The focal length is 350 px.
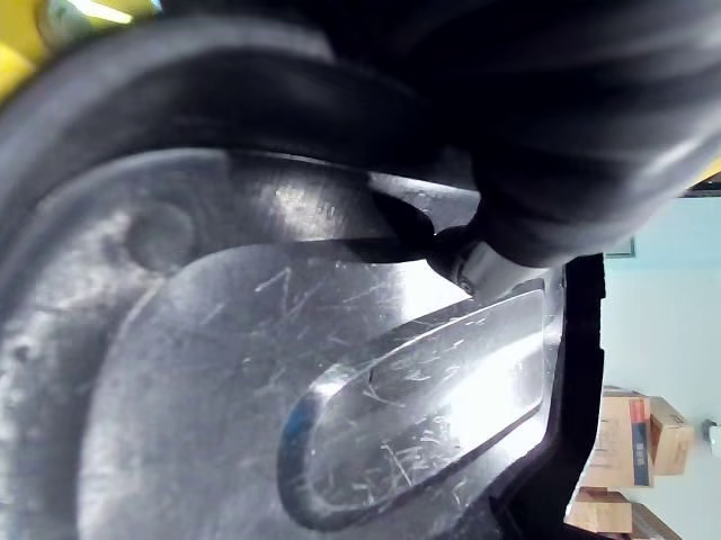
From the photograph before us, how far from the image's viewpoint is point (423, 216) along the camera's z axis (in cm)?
12.3

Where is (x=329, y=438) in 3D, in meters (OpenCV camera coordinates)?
(-0.011, 0.044, 0.106)

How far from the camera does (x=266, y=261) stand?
71 millimetres

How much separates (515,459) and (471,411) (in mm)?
37

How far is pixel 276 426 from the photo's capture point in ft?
0.277

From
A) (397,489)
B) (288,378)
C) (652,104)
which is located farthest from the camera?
(397,489)

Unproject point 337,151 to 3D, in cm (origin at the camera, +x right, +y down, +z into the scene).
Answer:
(-0.6, -3.0, 7.5)

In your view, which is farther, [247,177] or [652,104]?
[247,177]

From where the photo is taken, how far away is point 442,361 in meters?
0.150

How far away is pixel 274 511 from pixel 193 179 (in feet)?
0.251

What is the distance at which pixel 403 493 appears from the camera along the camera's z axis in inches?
5.20

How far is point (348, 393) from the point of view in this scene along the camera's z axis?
0.381 feet

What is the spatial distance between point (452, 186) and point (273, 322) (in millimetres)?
79

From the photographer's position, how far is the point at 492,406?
0.171 meters

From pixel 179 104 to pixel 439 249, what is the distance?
93mm

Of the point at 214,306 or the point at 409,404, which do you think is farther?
the point at 409,404

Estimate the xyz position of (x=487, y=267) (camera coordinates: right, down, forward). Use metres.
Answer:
(0.036, -0.007, 0.104)

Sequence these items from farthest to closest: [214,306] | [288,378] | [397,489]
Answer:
[397,489]
[288,378]
[214,306]

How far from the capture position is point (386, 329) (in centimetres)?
12.7

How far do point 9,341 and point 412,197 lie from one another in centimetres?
10.0

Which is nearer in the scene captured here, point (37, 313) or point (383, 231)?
point (37, 313)

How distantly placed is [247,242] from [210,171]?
0.045 feet

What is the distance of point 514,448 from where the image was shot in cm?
17.7
